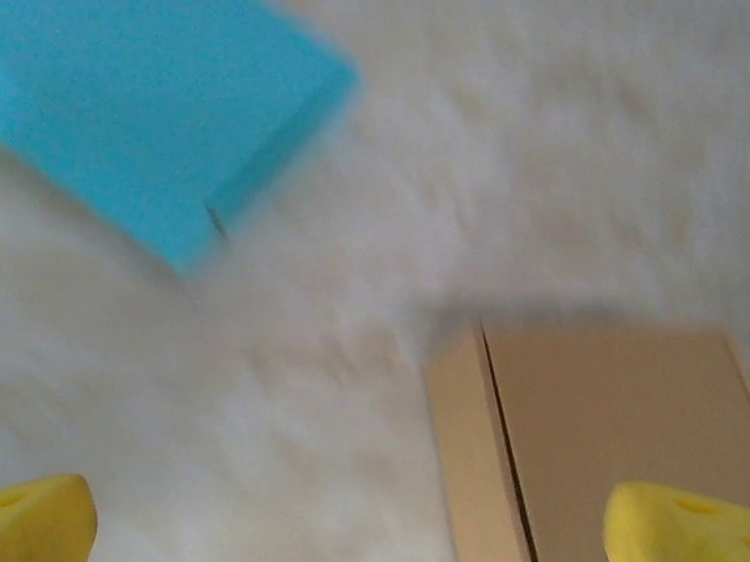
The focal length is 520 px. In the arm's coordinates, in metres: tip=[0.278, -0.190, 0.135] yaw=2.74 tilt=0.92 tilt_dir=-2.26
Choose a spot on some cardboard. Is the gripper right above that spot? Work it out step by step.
Cardboard: at (160, 110)
Where the gripper would land: (236, 524)
Gap right in the image ≈ -0.054 m
Gap up in the image ≈ 0.170 m
Image right, in the arm's axes = (cos(yaw), sin(yaw)) = (cos(2.74), sin(2.74)) = (-0.920, 0.391)
Image up, in the arm's axes = (-sin(yaw), cos(yaw)) = (-0.391, -0.920)
Move = gap right × image right + gap up × image up = -0.054 × (-0.920, 0.391) + 0.170 × (-0.391, -0.920) = (-0.017, -0.178) m
New position = tip + move = (0.278, -0.190) + (-0.017, -0.178) = (0.261, -0.368) m
Distance to move = √((-0.017)² + (-0.178)²) = 0.179 m
Lined up (within 0.02 m)? 0.179 ≥ 0.02, so no
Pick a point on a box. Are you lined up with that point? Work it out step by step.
Box: at (552, 414)
Where the gripper would land: (236, 524)
Gap right in the image ≈ 0.113 m
Gap up in the image ≈ 0.040 m
Image right, in the arm's axes = (cos(yaw), sin(yaw)) = (cos(2.74), sin(2.74)) = (-0.920, 0.391)
Image up, in the arm's axes = (-sin(yaw), cos(yaw)) = (-0.391, -0.920)
Move = gap right × image right + gap up × image up = 0.113 × (-0.920, 0.391) + 0.040 × (-0.391, -0.920) = (-0.120, 0.007) m
New position = tip + move = (0.278, -0.190) + (-0.120, 0.007) = (0.158, -0.183) m
Distance to move = √((-0.120)² + 0.007²) = 0.120 m
Lined up (within 0.02 m)? 0.120 ≥ 0.02, so no
